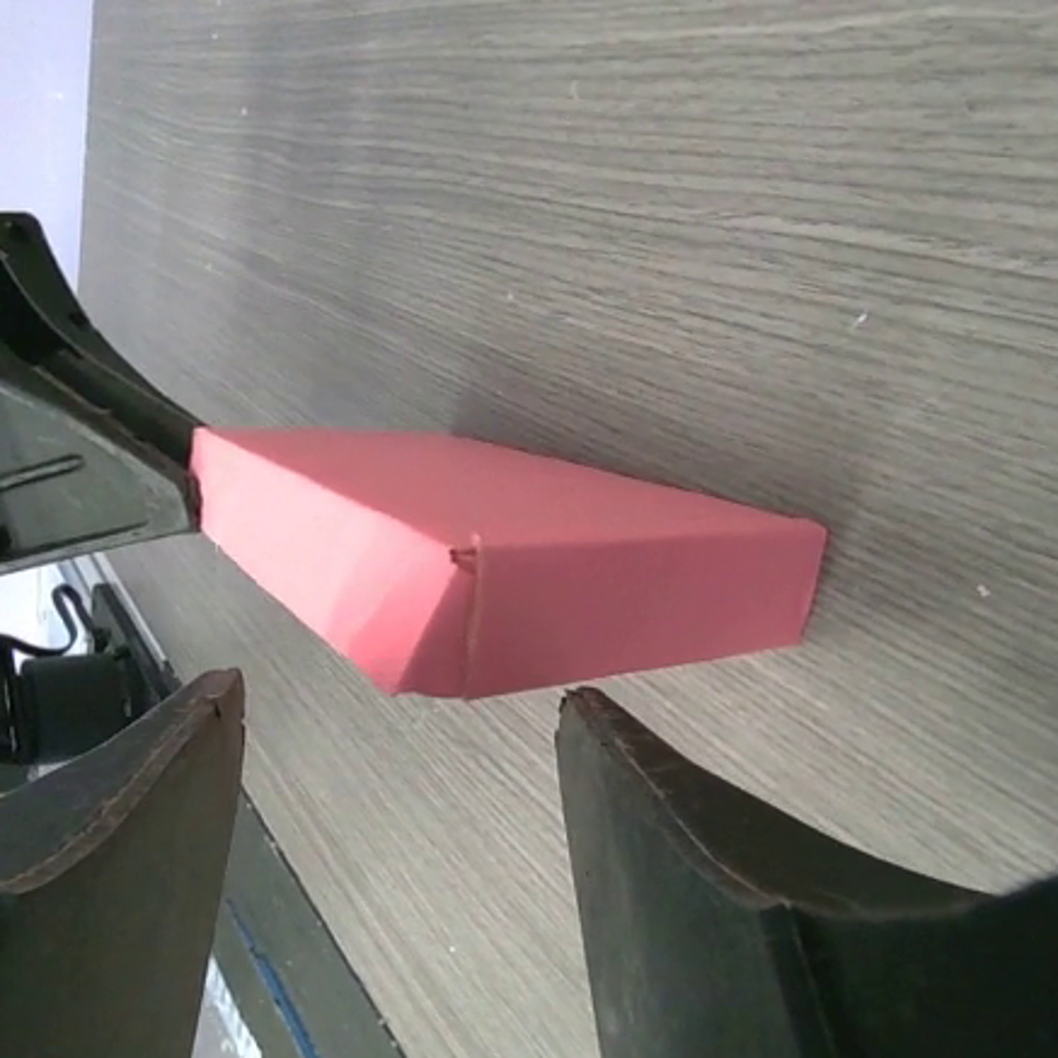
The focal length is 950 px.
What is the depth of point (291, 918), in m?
0.40
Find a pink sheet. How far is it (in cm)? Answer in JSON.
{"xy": [463, 567], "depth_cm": 14.0}
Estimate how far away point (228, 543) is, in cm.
21.7
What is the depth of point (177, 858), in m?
0.11
